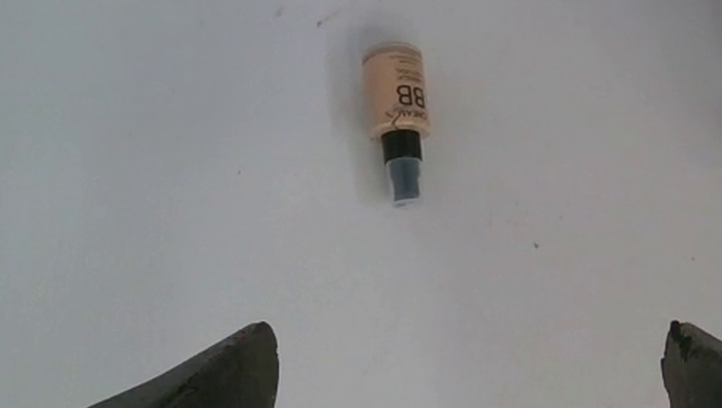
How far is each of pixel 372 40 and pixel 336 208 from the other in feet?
0.38

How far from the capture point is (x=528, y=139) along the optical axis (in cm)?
43.4

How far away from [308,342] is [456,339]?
0.09 m

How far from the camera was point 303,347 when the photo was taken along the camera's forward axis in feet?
1.30

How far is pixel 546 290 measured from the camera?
406 mm

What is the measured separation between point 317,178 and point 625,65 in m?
0.22

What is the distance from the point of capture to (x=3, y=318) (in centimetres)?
40.0

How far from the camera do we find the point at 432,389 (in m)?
0.39

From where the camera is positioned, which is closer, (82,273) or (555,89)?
(82,273)

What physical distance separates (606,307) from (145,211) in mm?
281

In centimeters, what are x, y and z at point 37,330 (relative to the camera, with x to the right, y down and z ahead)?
(-17.4, 7.0, 39.8)

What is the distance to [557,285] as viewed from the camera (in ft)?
1.34

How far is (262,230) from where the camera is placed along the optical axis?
415 millimetres

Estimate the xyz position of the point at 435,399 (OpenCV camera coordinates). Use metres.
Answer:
(0.044, 0.115, 0.388)

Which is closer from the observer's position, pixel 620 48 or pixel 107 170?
pixel 107 170

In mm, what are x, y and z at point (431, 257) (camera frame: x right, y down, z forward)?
(44, 33, 411)

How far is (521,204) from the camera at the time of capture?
1.383 feet

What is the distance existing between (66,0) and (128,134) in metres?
0.09

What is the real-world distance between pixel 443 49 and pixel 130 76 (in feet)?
0.63

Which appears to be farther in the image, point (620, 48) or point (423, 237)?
point (620, 48)

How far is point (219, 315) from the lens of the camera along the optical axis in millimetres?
401
